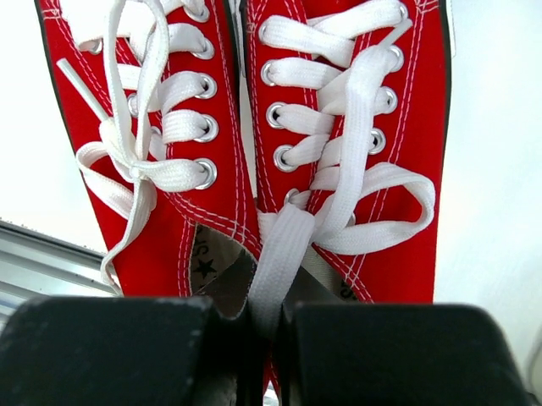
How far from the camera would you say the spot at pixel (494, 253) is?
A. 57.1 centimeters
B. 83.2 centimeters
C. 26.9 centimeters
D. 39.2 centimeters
C

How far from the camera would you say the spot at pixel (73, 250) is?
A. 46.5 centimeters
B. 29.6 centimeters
B

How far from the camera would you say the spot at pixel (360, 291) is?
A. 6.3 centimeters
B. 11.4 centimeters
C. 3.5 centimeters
B

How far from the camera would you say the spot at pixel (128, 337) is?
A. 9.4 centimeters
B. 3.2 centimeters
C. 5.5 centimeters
B

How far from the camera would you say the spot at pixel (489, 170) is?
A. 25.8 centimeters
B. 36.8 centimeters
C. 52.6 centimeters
A

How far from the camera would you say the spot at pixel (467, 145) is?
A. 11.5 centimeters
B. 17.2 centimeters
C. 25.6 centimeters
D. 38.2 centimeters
C

